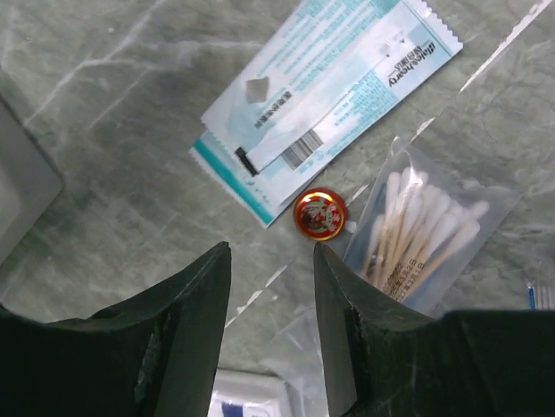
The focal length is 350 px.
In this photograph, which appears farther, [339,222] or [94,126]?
[94,126]

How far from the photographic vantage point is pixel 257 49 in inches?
6.48

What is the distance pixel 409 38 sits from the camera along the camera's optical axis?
5.42 inches

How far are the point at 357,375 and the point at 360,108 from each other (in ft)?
0.378

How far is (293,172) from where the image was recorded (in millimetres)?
165

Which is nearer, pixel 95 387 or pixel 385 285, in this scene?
pixel 95 387

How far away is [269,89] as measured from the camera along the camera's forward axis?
6.33 inches

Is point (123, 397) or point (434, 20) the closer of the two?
point (123, 397)

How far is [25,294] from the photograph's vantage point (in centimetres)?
27.5

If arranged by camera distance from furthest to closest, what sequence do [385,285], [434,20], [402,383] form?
[385,285]
[434,20]
[402,383]

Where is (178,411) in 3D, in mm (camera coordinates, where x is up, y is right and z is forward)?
(-47, -23, 81)

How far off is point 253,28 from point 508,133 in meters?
0.120

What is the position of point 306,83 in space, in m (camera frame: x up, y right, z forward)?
(0.055, 0.013, 0.154)

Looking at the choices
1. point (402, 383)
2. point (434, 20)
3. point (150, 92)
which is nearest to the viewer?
point (402, 383)

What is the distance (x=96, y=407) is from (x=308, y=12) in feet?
0.508

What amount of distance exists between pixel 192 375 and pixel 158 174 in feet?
0.448

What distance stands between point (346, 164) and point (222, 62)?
0.258 feet

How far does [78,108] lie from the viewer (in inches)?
8.25

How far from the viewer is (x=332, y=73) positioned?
15.0 centimetres

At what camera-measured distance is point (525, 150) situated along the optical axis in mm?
139

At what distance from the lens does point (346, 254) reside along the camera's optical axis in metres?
0.175

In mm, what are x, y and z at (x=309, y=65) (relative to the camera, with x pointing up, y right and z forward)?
(63, 14, 153)

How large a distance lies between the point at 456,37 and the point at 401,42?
2.0cm
